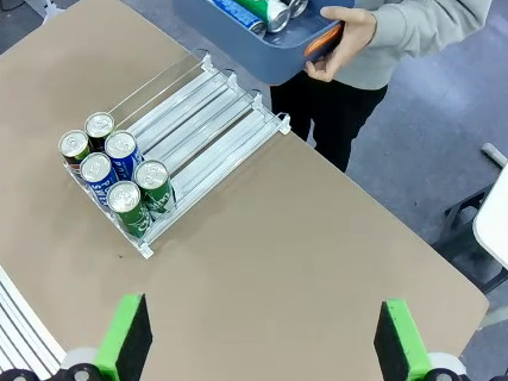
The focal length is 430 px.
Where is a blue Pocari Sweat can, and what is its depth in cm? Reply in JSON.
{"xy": [123, 152], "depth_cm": 64.9}
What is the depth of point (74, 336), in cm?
65.6
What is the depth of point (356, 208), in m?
0.79
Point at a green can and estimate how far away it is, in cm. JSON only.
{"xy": [276, 13], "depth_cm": 63.1}
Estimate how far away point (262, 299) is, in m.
0.71
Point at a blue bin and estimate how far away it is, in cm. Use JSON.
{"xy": [274, 57], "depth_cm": 58.7}
